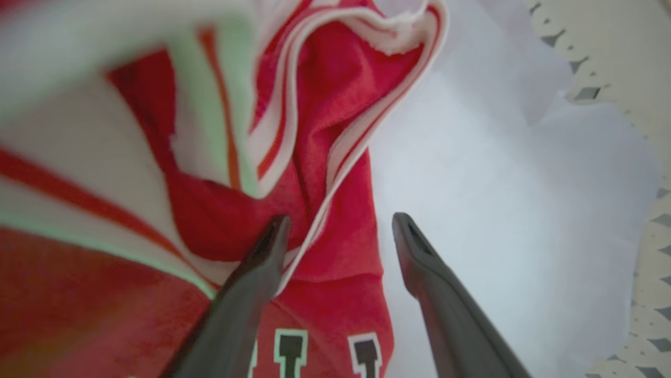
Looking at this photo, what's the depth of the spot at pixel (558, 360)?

8.1 in

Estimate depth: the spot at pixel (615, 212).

9.0 in

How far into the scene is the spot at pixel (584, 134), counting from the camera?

8.8 in

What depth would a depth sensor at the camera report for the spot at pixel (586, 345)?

8.5 in

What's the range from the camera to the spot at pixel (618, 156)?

9.1 in

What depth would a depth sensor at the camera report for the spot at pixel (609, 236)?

8.8 in

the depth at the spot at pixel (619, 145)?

9.1 in

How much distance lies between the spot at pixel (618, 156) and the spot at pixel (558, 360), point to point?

7.8 in

